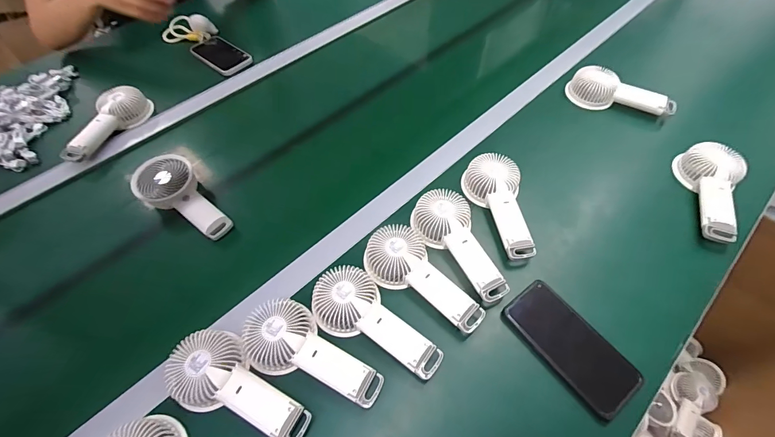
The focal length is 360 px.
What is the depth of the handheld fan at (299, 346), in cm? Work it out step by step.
Endpoints: (242, 329), (383, 378)
True size ≈ 17.6 cm
Apparent size = √((383 − 242)² + (378 − 329)²) = 149 px
Depth = focal length × true size / apparent size = 360 × 17.6 / 149 = 42.5 cm
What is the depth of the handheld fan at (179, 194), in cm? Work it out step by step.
Endpoints: (133, 172), (233, 226)
True size ≈ 17.9 cm
Apparent size = √((233 − 133)² + (226 − 172)²) = 114 px
Depth = focal length × true size / apparent size = 360 × 17.9 / 114 = 56.5 cm
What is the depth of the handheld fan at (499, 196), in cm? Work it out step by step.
Endpoints: (488, 152), (510, 261)
True size ≈ 16.4 cm
Apparent size = √((510 − 488)² + (261 − 152)²) = 111 px
Depth = focal length × true size / apparent size = 360 × 16.4 / 111 = 53.2 cm
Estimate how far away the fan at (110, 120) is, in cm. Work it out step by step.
Endpoints: (60, 156), (150, 99)
True size ≈ 19.2 cm
Apparent size = √((150 − 60)² + (156 − 99)²) = 107 px
Depth = focal length × true size / apparent size = 360 × 19.2 / 107 = 64.6 cm
